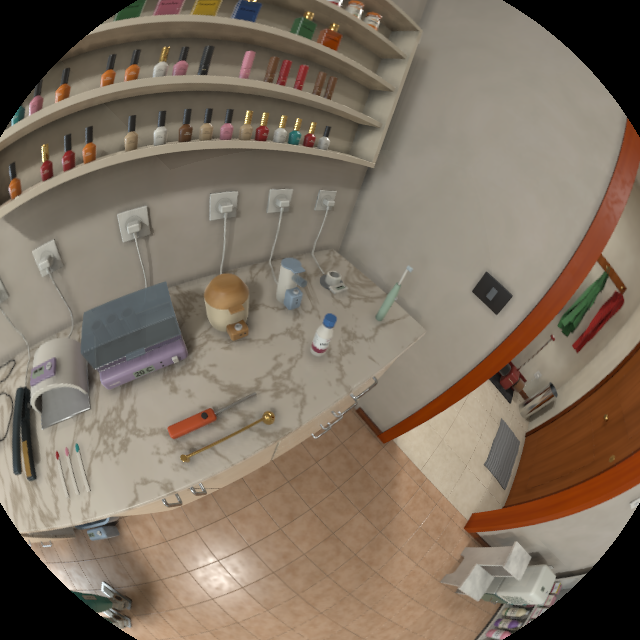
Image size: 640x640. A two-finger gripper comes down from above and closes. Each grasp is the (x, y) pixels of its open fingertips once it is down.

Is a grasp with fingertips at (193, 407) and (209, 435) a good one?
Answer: Yes

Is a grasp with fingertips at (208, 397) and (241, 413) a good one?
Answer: No

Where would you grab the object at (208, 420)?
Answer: [[209, 405], [218, 425]]

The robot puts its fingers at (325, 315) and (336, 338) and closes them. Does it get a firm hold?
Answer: Yes

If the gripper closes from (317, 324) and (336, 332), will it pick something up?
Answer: Yes

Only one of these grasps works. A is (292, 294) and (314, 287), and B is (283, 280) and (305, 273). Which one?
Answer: B

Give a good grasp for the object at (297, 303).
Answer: [[277, 272], [305, 277]]

